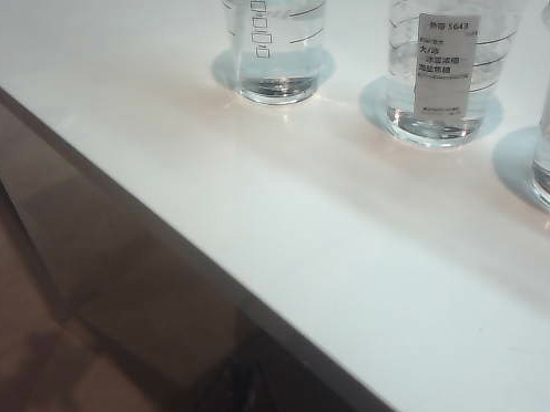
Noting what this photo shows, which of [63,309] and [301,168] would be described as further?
[63,309]

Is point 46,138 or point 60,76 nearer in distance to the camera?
point 46,138

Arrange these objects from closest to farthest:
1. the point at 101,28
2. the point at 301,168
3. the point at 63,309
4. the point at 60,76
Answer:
the point at 301,168 → the point at 60,76 → the point at 101,28 → the point at 63,309

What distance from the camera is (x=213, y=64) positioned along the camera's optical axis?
1.422 ft

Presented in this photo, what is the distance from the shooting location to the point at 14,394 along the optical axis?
40.31 inches

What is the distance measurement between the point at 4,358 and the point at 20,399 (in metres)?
0.11

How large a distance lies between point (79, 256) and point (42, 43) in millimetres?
895

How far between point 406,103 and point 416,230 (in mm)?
93

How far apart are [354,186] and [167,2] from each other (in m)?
0.36

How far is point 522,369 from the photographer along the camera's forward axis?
0.21 m

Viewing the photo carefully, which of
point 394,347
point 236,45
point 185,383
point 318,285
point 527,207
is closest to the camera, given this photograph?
point 394,347

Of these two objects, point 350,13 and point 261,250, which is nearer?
point 261,250

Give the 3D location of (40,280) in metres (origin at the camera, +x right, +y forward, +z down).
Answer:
(-0.523, 1.160, 0.166)

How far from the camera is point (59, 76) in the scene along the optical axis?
1.394 ft

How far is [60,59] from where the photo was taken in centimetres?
45.0

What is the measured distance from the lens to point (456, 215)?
283 millimetres

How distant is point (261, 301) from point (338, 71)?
0.792 feet

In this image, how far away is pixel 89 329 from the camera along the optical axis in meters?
1.12

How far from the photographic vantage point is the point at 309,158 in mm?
328

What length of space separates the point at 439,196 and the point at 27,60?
373 millimetres

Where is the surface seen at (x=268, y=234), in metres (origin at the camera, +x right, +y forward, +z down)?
(-0.003, 0.279, 0.016)

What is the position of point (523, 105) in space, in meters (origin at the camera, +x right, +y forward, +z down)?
(0.184, 0.366, -0.074)

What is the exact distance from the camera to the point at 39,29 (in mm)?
501
